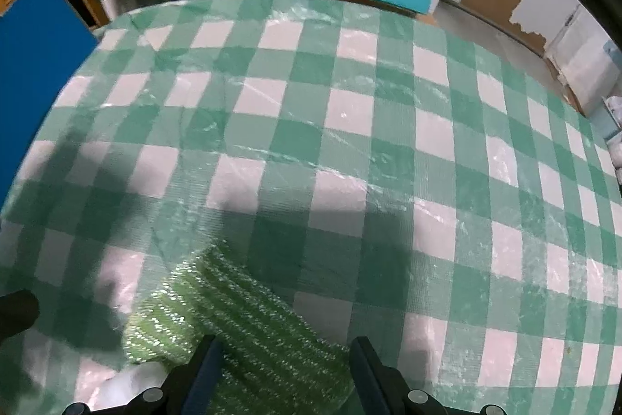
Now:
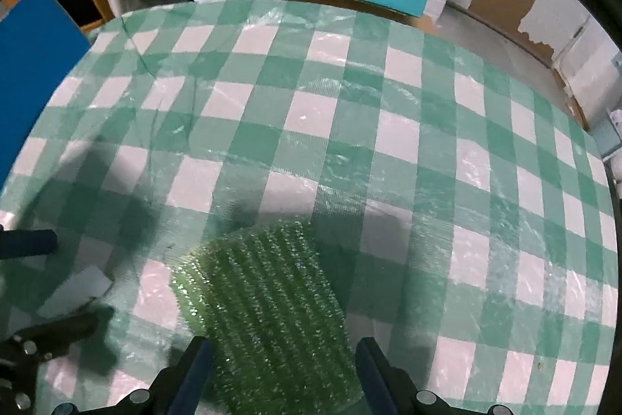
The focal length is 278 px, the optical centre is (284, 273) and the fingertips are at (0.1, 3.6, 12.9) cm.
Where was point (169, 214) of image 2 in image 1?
[210, 217]
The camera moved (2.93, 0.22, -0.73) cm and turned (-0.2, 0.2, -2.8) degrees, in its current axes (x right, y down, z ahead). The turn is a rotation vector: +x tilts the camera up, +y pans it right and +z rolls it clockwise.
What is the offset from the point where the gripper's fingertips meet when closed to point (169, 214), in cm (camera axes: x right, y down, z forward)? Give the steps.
In image 1: (210, 217)
Lens distortion: too large to triangulate
Depth ≈ 15.2 cm
Right of the camera ≈ -6.8 cm
Down from the camera ≈ -3.5 cm
Offset = (right, down, depth) − fingertips = (-6.8, -3.5, 15.2) − (0.1, 3.6, 12.9) = (-6.9, -7.1, 2.3) cm
Between the fingers? no
